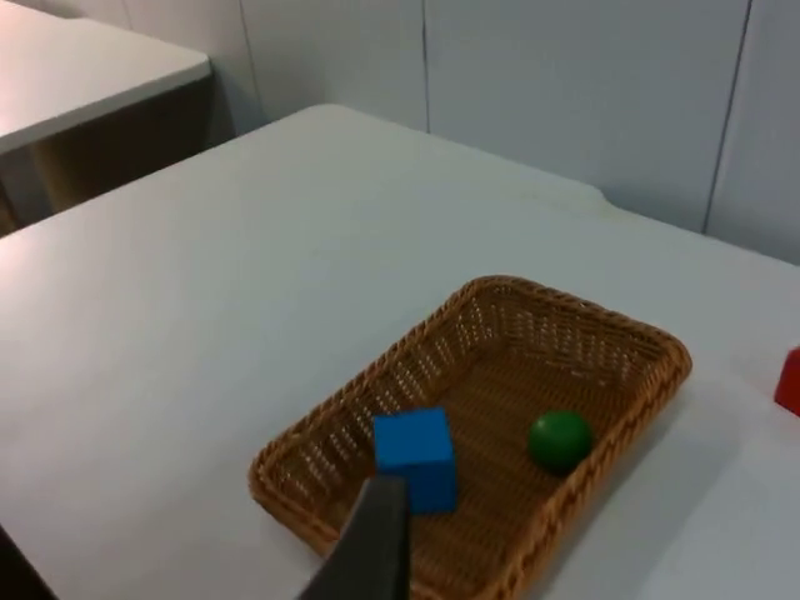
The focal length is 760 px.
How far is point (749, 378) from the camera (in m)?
0.62
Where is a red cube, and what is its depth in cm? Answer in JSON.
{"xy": [788, 394], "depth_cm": 58.5}
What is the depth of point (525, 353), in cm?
64.6
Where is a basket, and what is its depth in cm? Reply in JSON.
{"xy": [515, 349], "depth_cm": 65.0}
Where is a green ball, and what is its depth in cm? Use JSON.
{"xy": [559, 438], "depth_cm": 52.1}
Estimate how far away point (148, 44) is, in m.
1.46
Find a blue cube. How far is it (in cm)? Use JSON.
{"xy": [413, 440], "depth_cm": 49.9}
